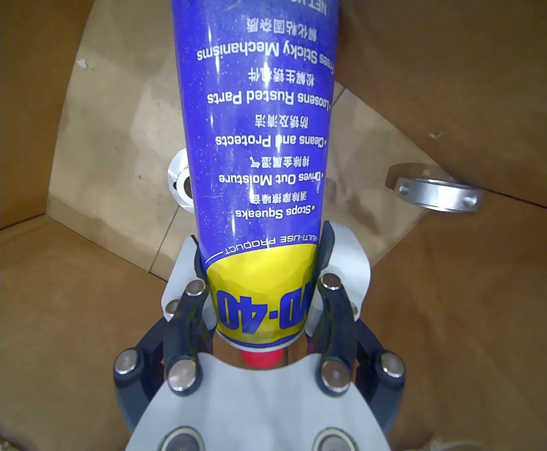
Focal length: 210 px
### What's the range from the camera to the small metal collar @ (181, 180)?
15.4 cm.

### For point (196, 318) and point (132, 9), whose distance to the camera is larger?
Point (132, 9).

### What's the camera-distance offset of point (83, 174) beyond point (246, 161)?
9.7 cm.

